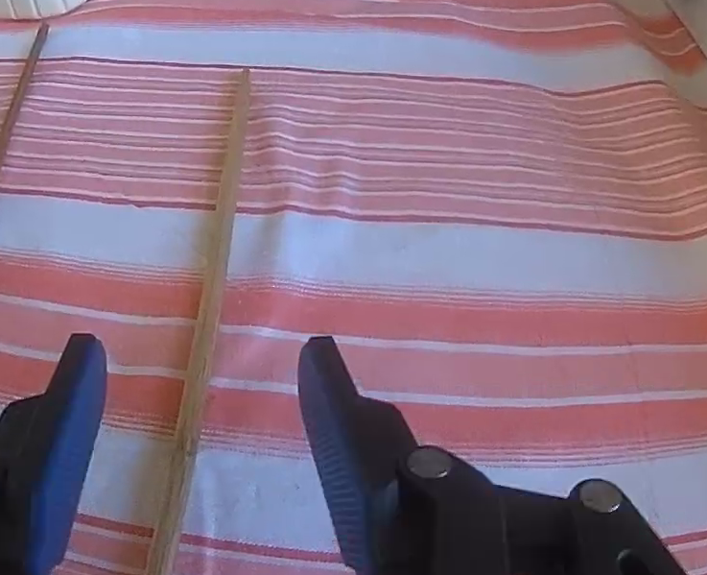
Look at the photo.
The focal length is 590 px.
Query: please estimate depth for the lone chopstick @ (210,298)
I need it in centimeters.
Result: 17.6
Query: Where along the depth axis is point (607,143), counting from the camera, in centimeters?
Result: 23.0
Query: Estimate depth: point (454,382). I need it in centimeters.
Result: 17.0
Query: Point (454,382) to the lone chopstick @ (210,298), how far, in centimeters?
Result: 7.7
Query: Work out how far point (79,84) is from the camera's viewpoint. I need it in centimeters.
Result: 22.3
